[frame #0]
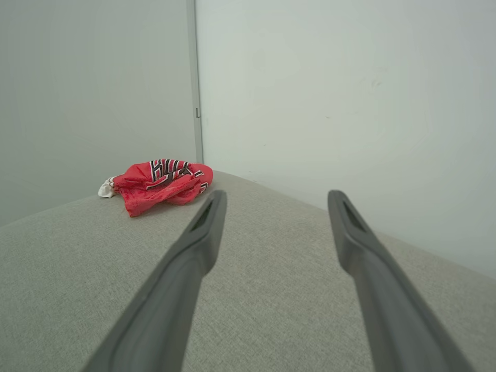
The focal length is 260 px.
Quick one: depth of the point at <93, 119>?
Roughly 76.6cm

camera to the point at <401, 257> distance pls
Roughly 36.0cm

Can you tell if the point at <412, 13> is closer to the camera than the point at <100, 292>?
No

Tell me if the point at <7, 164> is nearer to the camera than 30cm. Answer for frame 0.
No

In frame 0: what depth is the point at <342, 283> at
Roughly 30.4cm

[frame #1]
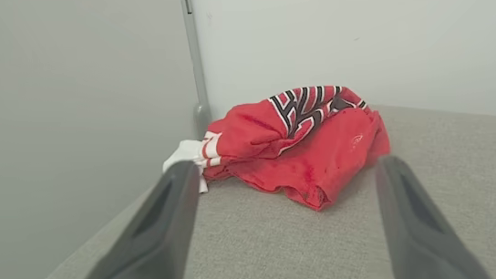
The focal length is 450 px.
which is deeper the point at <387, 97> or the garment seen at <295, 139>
The point at <387, 97>

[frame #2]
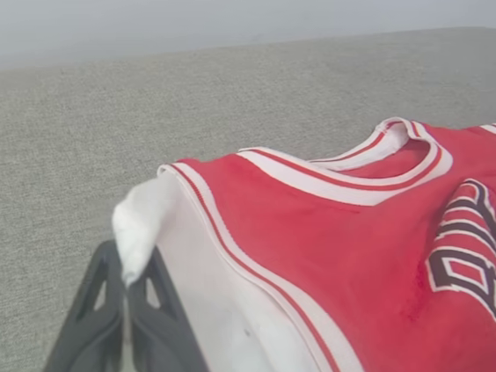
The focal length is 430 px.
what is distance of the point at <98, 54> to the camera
Roughly 54.7cm

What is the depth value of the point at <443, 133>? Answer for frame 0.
Roughly 45.8cm

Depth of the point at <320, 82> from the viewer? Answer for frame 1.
Roughly 82.7cm

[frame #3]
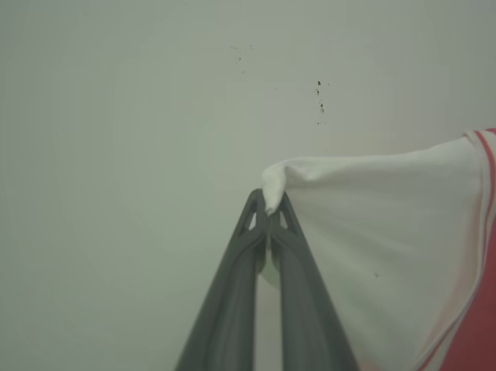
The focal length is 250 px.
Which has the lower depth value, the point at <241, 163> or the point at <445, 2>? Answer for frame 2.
The point at <241, 163>

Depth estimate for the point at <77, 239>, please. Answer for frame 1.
Roughly 73.9cm

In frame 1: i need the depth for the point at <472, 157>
Roughly 40.7cm

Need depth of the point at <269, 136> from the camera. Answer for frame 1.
Roughly 42.3cm

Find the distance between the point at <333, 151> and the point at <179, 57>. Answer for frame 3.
Roughly 20.1cm

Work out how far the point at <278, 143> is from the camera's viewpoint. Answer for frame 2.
Roughly 33.0cm

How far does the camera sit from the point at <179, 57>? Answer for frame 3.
Roughly 28.2cm

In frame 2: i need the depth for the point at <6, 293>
Roughly 19.5cm

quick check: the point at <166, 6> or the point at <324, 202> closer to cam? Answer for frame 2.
The point at <324, 202>

